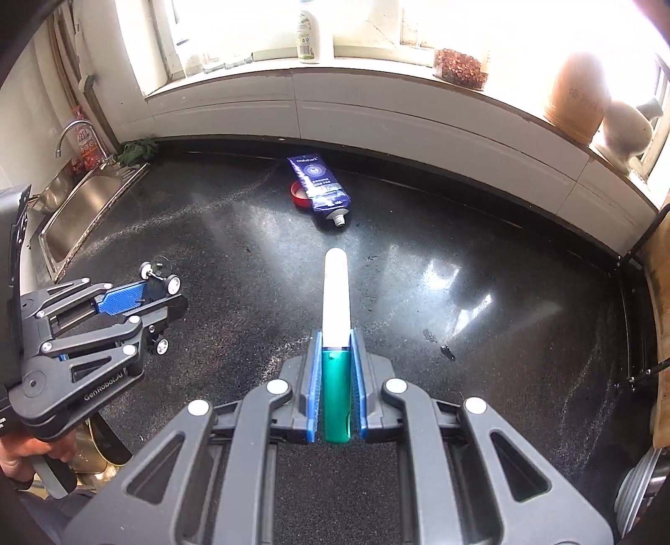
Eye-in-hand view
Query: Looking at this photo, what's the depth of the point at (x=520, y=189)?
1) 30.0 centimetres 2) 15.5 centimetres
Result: 1
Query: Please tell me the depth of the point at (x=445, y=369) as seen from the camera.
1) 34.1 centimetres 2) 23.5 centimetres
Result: 2
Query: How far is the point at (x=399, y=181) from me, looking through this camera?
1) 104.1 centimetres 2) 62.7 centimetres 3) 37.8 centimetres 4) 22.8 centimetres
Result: 3
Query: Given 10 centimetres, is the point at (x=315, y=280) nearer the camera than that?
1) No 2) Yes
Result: 1
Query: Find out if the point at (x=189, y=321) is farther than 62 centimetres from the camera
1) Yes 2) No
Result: 2
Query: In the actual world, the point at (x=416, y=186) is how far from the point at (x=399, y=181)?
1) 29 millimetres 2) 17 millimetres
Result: 1
